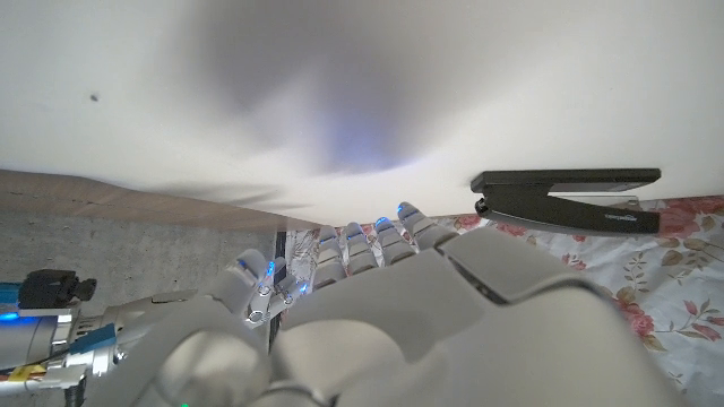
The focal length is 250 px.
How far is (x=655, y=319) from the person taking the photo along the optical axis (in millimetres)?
384

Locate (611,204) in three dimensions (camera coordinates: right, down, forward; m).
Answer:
(0.247, -0.005, 0.245)

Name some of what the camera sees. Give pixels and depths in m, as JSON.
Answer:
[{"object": "stapler", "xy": [529, 207], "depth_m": 0.240}]

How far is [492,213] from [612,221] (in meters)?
0.102

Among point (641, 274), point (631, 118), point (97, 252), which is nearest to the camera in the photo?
point (631, 118)

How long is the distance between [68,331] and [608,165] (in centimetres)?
48.7

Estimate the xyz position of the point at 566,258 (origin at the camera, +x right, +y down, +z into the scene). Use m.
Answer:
(0.388, 0.083, 0.468)

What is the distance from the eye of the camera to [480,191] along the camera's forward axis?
0.259m

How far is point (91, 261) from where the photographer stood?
0.633m

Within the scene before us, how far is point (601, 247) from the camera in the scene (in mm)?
443

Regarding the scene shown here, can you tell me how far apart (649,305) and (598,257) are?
0.274ft

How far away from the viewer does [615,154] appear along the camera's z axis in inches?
8.00

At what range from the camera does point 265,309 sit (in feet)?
0.933

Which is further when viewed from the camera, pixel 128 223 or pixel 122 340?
pixel 128 223

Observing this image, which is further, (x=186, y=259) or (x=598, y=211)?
(x=186, y=259)

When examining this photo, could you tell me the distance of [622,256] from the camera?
42.4 centimetres

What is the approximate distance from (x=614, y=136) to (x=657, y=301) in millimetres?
395

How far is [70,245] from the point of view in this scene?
23.82 inches
